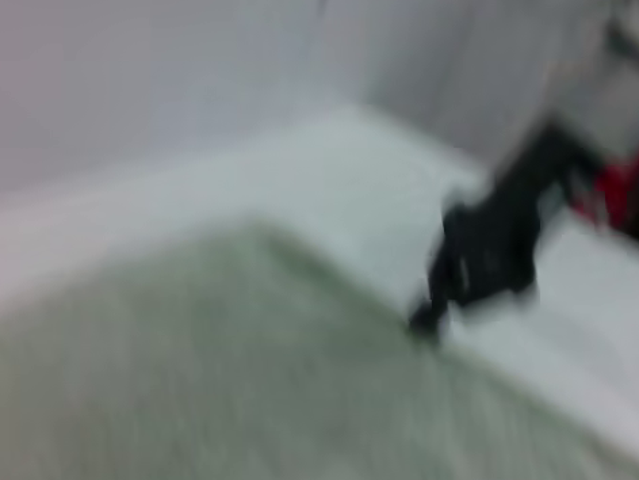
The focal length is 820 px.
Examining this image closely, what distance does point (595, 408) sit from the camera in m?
0.49

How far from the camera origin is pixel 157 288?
0.44 meters

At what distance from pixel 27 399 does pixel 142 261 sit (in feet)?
0.42

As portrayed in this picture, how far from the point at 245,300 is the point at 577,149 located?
7.67 inches

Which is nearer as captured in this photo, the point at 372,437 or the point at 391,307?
the point at 372,437

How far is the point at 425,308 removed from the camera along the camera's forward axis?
0.48 metres

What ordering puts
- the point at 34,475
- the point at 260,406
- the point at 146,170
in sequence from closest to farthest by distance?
1. the point at 34,475
2. the point at 260,406
3. the point at 146,170

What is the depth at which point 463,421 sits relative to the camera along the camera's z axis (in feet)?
1.42

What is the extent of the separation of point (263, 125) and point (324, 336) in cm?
31.3

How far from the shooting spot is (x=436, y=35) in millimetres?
991

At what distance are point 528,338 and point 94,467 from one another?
12.31 inches

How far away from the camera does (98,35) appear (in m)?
0.50

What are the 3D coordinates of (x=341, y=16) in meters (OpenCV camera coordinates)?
(0.020, -0.205, 0.753)

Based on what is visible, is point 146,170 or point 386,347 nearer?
point 386,347

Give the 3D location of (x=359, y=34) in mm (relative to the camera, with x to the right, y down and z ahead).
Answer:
(39, -201, 803)

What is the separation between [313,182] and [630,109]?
279 millimetres

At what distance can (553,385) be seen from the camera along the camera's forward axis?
1.627ft

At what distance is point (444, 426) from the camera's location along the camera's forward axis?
0.42 m

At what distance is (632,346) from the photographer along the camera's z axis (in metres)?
0.59

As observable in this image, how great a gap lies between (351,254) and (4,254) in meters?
0.23

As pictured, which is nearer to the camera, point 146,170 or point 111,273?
point 111,273

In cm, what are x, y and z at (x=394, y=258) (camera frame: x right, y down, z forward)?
(5.2, 1.3, 57.4)

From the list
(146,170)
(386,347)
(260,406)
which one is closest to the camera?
(260,406)
